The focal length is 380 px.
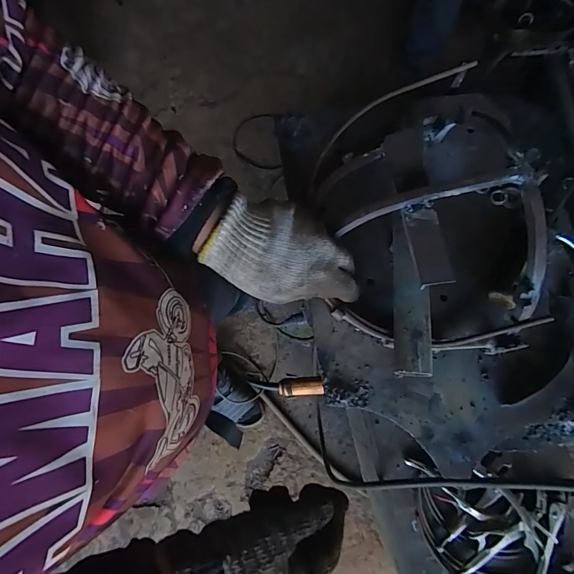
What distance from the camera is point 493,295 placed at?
0.384 metres

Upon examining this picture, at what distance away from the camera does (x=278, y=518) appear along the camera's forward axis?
1.070 ft

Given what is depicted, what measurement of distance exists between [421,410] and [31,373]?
0.327 meters

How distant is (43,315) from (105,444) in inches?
3.27

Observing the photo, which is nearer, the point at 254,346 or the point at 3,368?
the point at 3,368

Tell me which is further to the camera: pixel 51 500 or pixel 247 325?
pixel 247 325

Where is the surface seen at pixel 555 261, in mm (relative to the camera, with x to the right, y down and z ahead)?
(294, -28, 418)

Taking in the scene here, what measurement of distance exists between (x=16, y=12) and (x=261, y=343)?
104.5 centimetres

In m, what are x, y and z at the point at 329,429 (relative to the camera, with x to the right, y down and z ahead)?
(0.128, 0.432, 1.149)

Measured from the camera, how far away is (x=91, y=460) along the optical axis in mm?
215

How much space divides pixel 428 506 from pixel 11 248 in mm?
692

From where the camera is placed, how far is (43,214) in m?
0.216

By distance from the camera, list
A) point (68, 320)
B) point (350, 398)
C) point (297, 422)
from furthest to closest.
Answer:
point (297, 422), point (350, 398), point (68, 320)

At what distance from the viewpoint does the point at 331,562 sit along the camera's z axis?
329mm

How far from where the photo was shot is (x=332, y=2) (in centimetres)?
145.1

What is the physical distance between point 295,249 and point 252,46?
1473 millimetres

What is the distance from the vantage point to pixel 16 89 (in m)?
0.244

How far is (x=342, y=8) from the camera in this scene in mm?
1423

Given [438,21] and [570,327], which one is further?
[438,21]

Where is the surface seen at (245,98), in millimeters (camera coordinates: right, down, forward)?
(-154, -692, 1394)

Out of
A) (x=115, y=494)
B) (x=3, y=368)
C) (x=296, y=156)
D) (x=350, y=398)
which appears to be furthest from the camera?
(x=296, y=156)

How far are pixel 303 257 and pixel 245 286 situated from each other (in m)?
0.054

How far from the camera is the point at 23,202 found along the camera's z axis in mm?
202
